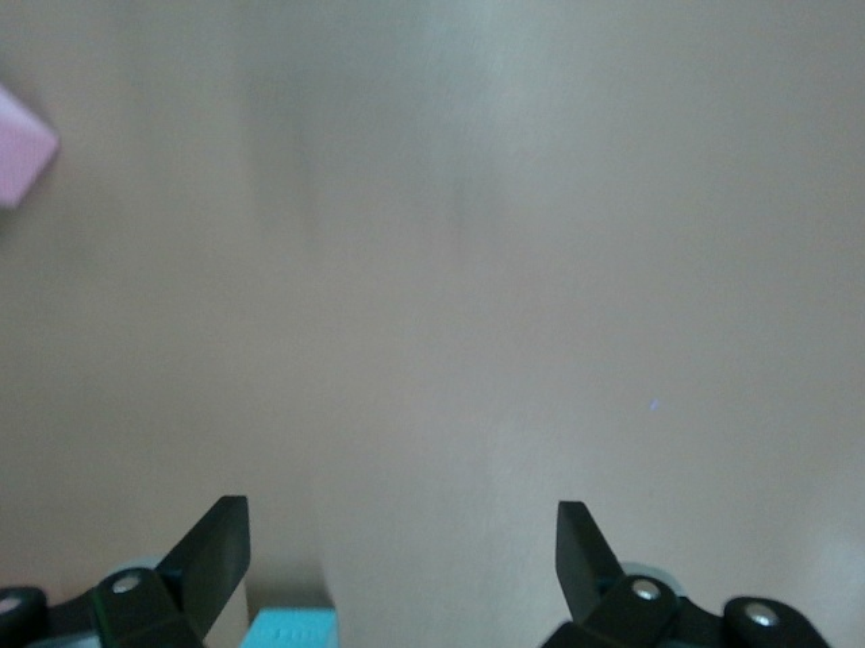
In the end effector's frame, where vertically is the pink block near (x=29, y=142) compared with the gripper's line of pointing? -> 172mm up
how far is the pink block near (x=29, y=142) in front of gripper along the direction its pointing -> 203mm
The gripper tips — how far from the cyan block near (x=277, y=627)? -> 278mm
How far sideways must you move the gripper to be aligned with the pink block near (x=29, y=142)? -> 266mm left
